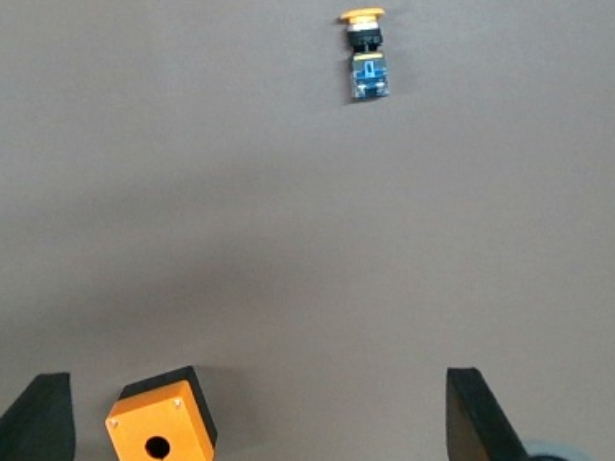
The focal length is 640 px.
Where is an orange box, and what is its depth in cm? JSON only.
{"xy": [160, 423], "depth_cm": 55.0}
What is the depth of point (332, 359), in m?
0.607
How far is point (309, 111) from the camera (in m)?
0.582
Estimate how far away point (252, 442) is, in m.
0.616
